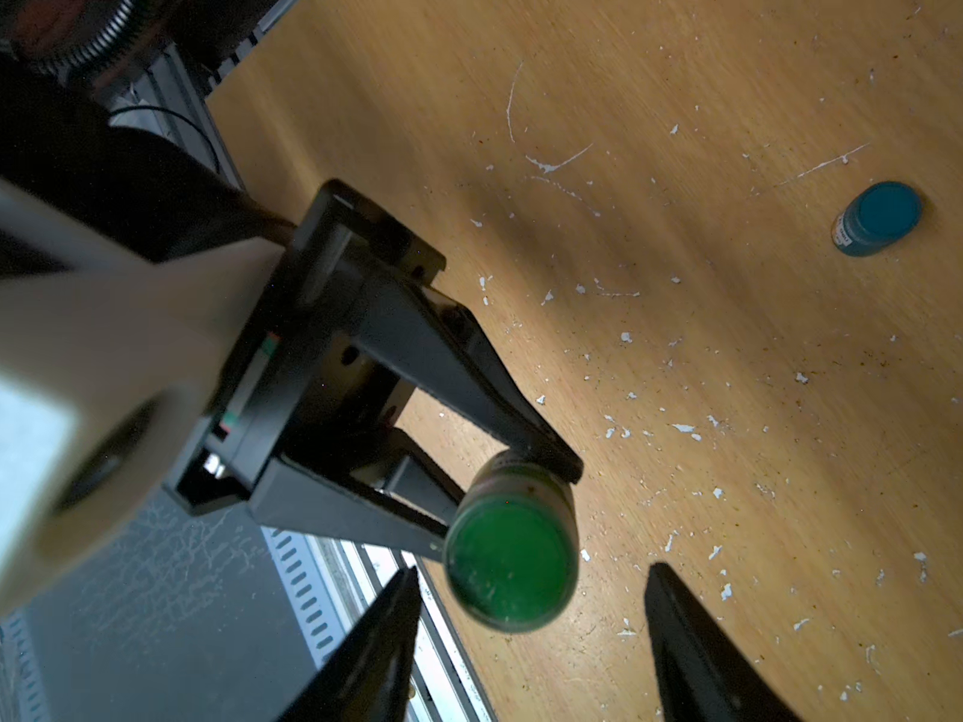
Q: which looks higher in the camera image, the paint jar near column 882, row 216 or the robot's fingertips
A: The paint jar near column 882, row 216.
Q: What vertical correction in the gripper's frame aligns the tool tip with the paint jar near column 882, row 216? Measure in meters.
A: Up by 0.052 m.
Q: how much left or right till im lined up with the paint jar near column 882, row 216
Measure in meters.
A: Right by 0.207 m.
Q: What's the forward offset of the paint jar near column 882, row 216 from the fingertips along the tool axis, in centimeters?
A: 18.3 cm.
